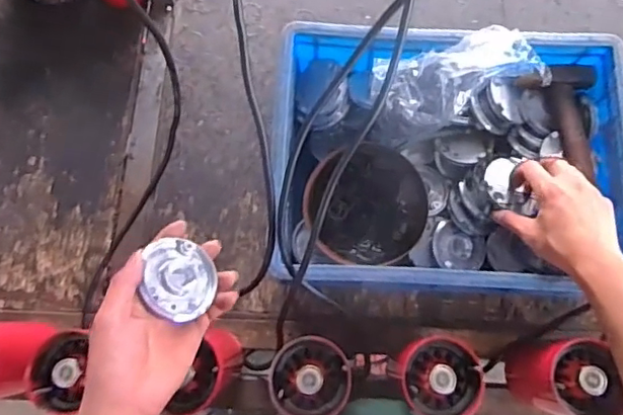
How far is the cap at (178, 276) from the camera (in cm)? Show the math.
Endpoints: (177, 237), (177, 324)
True size: about 7.8 cm
Apparent size = 324 - 237 = 87 px
Focal length: about 560 px
Depth = focal length * true size / apparent size = 560 * 7.8 / 87 = 50.2 cm
